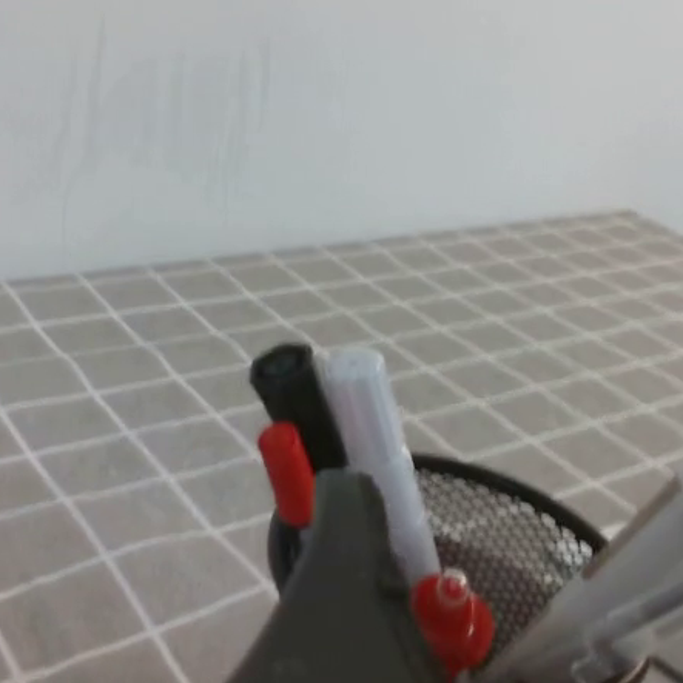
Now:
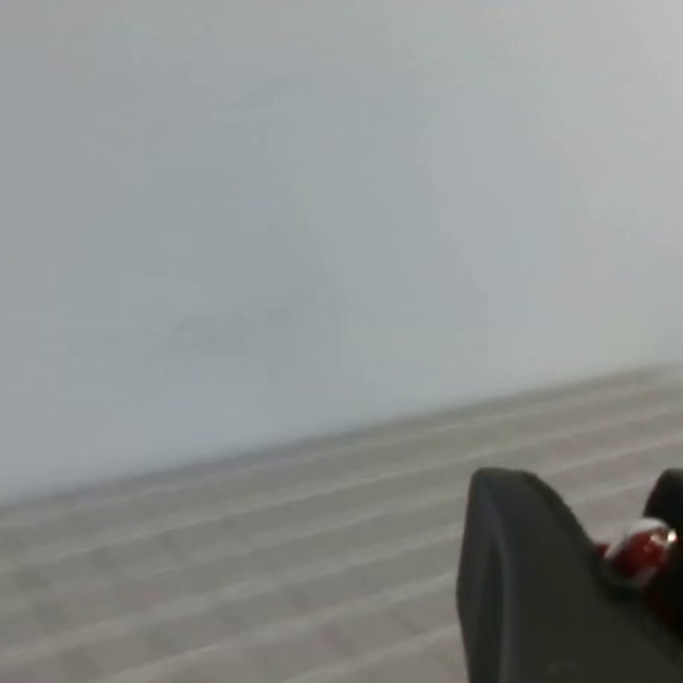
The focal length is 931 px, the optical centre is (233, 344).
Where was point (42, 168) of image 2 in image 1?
out of view
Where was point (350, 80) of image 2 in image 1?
out of view
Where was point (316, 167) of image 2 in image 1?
out of view
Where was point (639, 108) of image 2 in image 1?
out of view
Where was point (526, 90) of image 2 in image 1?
out of view
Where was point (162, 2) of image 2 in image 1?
out of view
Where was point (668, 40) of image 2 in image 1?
out of view
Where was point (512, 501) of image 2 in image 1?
on the gripper
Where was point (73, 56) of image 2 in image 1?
out of view
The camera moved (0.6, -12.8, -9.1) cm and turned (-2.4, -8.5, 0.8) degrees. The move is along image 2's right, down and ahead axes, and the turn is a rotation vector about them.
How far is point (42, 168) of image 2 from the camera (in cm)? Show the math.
Same point in image 1: out of view, so can't triangulate
Depth by eye ≈ 48.6 cm
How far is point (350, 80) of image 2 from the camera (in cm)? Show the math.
Same point in image 1: out of view, so can't triangulate
Depth by eye ≈ 53.7 cm
